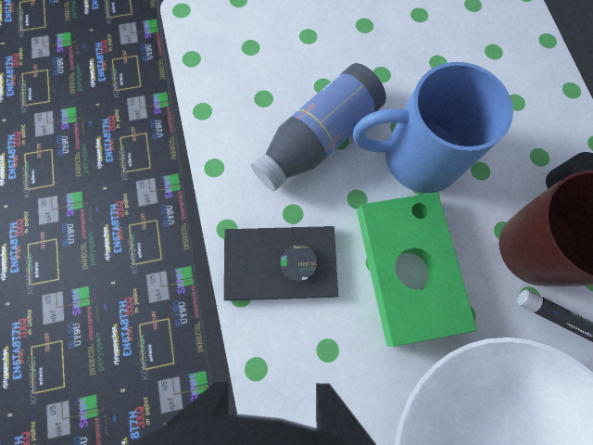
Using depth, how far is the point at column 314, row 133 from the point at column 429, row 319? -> 17.1 centimetres.
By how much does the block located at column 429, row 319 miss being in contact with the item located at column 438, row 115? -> 0.6 centimetres.
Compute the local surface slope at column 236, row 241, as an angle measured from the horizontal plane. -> 0 deg.
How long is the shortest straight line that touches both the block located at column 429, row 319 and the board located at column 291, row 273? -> 2.4 centimetres.
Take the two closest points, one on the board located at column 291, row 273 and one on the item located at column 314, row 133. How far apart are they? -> 3.0 centimetres.
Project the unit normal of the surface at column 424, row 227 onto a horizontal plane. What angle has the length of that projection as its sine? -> 0 deg.
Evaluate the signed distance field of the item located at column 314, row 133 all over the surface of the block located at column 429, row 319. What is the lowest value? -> 4.9 centimetres.
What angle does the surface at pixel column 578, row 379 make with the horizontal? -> 62 deg.
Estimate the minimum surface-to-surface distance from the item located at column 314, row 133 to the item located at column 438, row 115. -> 0.8 centimetres.
